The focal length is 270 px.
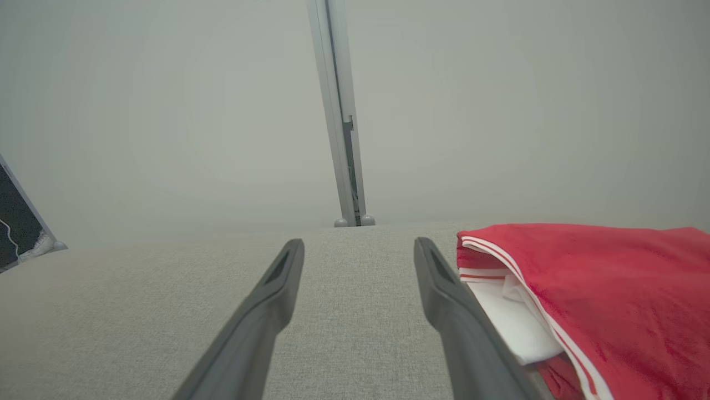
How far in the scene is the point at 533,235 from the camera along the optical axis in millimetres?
235

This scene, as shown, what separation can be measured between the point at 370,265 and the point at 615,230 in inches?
9.22

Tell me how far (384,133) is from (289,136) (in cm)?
23.4

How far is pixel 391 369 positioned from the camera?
0.21 meters

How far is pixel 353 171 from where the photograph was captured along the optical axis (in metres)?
0.71

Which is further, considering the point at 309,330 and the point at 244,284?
the point at 244,284

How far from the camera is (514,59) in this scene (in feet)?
1.82

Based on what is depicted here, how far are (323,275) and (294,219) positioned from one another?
0.48 m

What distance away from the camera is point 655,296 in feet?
0.51

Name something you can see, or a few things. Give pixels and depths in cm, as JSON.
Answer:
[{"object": "garment", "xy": [599, 300], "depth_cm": 17.5}]

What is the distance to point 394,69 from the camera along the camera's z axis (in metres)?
0.59

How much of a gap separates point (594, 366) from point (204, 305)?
34.3cm

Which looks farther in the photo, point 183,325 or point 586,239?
point 183,325

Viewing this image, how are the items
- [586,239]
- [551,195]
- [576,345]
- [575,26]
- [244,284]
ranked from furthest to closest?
[551,195] → [575,26] → [244,284] → [586,239] → [576,345]

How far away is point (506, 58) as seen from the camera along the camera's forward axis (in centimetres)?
55.5

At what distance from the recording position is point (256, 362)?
6.6 centimetres

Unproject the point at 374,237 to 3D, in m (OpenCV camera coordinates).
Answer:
(0.028, 0.022, 0.404)

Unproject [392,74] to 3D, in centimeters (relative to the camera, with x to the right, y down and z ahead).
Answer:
(8.3, -32.7, 59.5)
